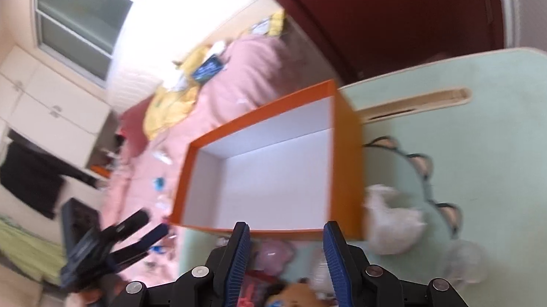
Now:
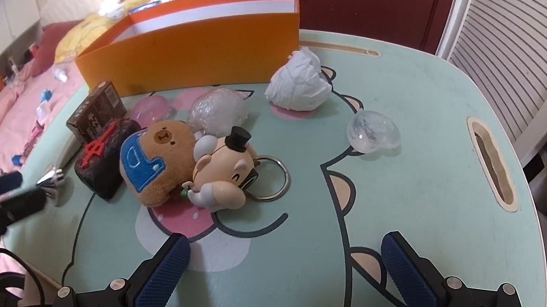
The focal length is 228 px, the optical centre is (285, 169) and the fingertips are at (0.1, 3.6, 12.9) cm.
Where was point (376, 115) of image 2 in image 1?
[465, 250]
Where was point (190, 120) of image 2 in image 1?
[310, 288]
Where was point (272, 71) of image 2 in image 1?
[358, 217]
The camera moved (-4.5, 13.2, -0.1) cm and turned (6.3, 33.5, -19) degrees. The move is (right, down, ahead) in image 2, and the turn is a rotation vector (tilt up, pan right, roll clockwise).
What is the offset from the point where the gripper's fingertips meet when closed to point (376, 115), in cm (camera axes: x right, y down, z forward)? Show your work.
In image 1: (465, 250)
Lens distortion: too large to triangulate
Estimated depth ≈ 15.2 cm
Right of the camera ≈ 6.6 cm
Down from the camera ≈ -3.9 cm
From the fingertips = (right, down, depth) − fingertips = (6.6, -3.9, 15.2) − (0.1, 3.6, 12.9) = (6.5, -7.5, 2.3) cm
Between the fingers? no
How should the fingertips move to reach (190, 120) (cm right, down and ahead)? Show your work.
In image 1: (310, 288)
Lens distortion: too large to triangulate
Estimated depth ≈ 13.5 cm
Right of the camera ≈ -6.1 cm
Down from the camera ≈ -3.1 cm
From the fingertips = (right, down, depth) − fingertips = (-6.1, -3.1, 13.5) − (0.1, 3.6, 12.9) = (-6.2, -6.7, 0.6) cm
Between the fingers? no
